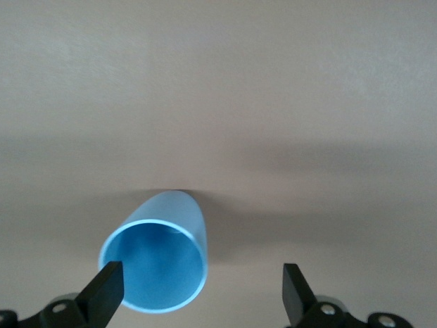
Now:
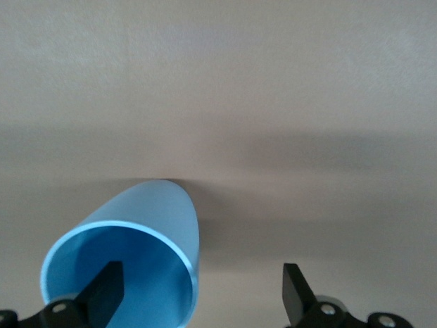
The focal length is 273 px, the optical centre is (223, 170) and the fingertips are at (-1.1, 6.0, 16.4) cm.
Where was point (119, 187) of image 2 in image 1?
[139, 195]
